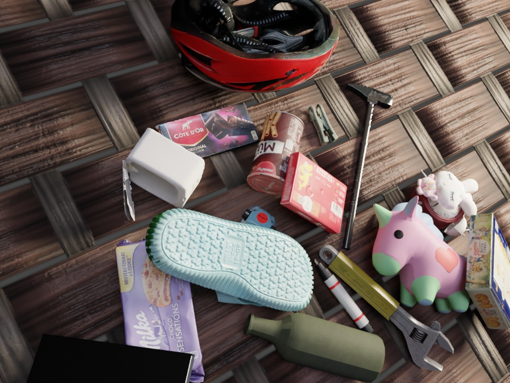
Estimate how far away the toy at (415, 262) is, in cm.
81.7
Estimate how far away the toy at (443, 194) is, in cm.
85.2
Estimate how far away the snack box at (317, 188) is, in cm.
79.0
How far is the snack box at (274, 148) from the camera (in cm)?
80.0
